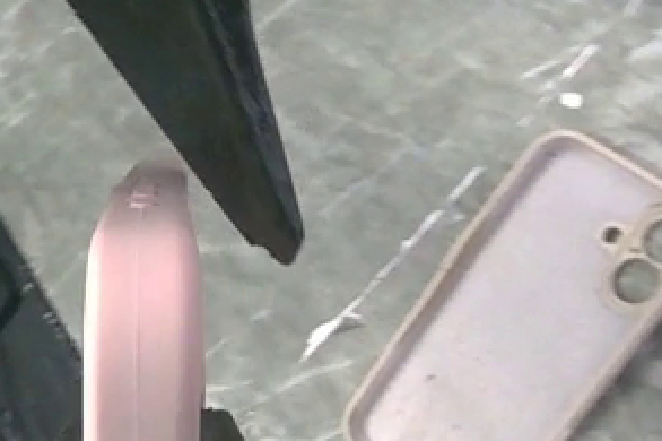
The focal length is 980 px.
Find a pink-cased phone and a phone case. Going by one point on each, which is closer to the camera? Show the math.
Pink-cased phone: at (141, 263), depth ≈ 10.5 cm
Phone case: at (581, 252), depth ≈ 36.1 cm
Comparison: 10.5 < 36.1
Answer: pink-cased phone
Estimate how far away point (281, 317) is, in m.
0.45
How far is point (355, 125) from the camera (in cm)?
43.5
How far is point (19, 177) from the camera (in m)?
0.58
